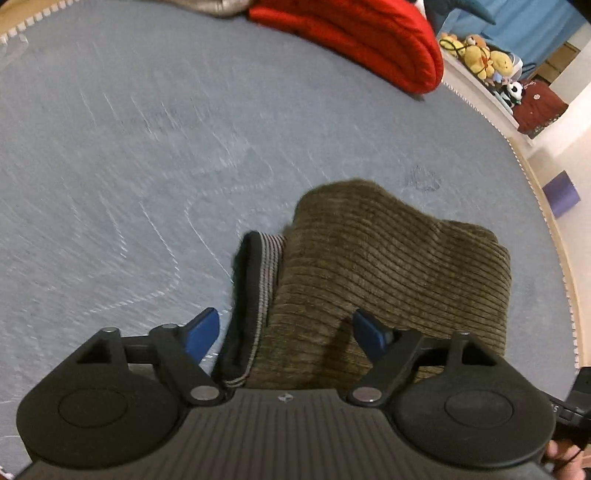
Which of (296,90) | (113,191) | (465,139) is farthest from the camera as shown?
(465,139)

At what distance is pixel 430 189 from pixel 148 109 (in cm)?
48.0

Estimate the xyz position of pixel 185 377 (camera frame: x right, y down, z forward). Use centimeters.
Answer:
(-2.8, 3.6, 6.4)

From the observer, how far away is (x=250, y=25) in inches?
21.60

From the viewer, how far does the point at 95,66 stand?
11.78 inches

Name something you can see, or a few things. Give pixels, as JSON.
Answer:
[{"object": "purple box", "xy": [562, 194]}, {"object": "brown corduroy pants", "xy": [388, 266]}]

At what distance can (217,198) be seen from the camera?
27.6 cm

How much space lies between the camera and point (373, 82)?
24.04 inches

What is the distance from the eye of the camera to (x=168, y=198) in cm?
25.5

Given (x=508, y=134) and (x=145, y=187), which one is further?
(x=508, y=134)

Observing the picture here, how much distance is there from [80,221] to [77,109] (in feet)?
0.64

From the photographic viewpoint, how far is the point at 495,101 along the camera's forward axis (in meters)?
0.96

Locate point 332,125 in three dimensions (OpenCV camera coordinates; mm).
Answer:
(72, -201, 421)

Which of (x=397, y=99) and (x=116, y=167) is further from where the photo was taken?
(x=397, y=99)

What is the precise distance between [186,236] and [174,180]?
0.07 metres

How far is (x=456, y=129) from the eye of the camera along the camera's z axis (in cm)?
71.5

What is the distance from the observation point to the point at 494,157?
2.594ft

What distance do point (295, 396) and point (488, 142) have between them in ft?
4.07
